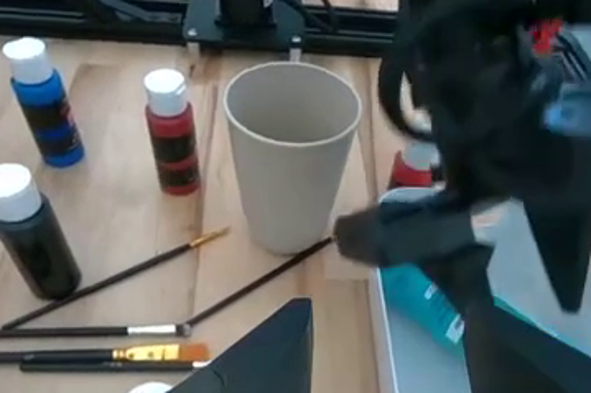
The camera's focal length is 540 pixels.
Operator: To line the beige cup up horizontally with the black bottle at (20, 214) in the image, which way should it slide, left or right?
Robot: Left
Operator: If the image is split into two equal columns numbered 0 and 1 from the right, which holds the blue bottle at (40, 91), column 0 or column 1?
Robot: Column 1
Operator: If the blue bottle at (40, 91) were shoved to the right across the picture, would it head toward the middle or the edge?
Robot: The middle
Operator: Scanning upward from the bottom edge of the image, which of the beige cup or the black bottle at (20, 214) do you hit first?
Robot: The black bottle
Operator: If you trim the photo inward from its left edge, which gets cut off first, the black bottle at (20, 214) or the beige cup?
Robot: The black bottle
